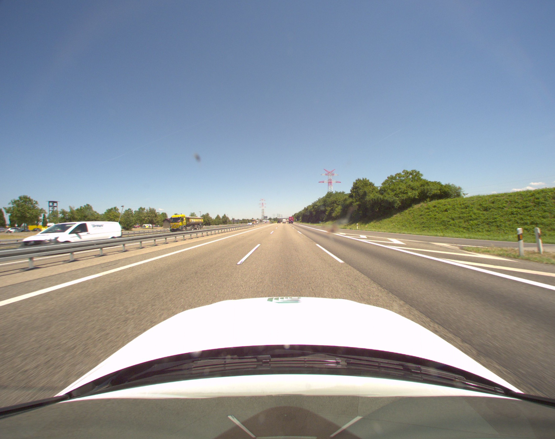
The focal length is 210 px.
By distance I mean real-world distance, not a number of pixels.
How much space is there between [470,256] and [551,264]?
204 centimetres

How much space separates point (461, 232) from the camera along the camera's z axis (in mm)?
19987

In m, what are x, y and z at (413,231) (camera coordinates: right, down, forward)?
(16.01, 1.58, 25.13)

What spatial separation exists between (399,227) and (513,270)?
24908 millimetres

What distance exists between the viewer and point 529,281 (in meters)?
5.25

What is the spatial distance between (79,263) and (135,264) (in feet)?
8.08

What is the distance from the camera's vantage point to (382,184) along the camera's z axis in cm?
4411

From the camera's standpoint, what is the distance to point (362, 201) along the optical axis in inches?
1735

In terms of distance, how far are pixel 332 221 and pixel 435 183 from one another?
31774 mm

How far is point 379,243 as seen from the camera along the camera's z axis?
13.5 m

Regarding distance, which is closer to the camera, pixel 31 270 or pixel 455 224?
pixel 31 270

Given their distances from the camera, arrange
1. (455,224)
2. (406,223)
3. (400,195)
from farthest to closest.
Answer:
1. (400,195)
2. (406,223)
3. (455,224)

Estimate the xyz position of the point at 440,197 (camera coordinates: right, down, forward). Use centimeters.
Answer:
(2461, -317, 3220)

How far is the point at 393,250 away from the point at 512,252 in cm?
437

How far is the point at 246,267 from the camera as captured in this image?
22.8 feet

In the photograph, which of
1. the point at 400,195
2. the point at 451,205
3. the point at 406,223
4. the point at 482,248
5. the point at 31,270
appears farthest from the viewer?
the point at 400,195

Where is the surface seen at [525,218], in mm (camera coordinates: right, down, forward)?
(20578, 47, 17472)

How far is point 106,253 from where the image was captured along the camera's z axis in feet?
34.6

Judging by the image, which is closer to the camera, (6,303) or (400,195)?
(6,303)

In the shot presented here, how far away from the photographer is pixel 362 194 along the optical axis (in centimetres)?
4260

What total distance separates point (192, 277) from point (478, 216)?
89.3 ft

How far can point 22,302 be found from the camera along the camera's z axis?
158 inches

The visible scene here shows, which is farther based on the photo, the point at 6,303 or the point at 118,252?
the point at 118,252
